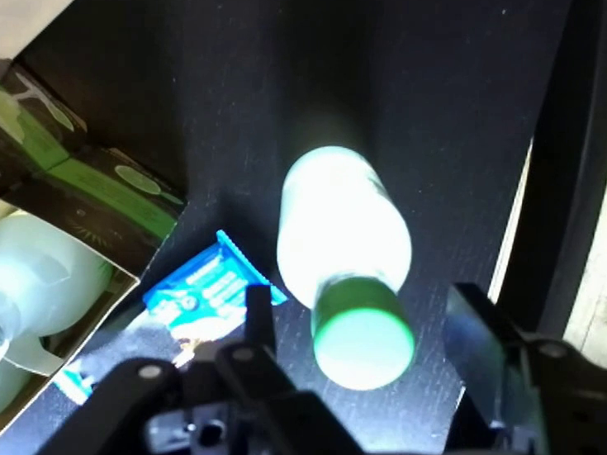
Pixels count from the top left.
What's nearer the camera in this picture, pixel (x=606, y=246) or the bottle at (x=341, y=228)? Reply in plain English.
Comparing how far pixel (x=606, y=246) and the bottle at (x=341, y=228) are from the camera, the nearer is the bottle at (x=341, y=228).
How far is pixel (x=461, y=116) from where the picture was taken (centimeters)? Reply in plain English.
Along the camera's viewing axis, pixel (x=461, y=116) is 30.5 centimeters out.
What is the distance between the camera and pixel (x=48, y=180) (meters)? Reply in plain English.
Seen from the camera, pixel (x=48, y=180) lies at a depth of 0.230 meters.
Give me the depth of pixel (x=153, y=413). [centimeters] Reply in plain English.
Pixel (x=153, y=413) is at a depth of 10.5 centimeters.
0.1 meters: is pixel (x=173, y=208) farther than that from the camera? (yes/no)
Yes.
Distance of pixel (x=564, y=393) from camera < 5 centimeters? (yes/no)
No.
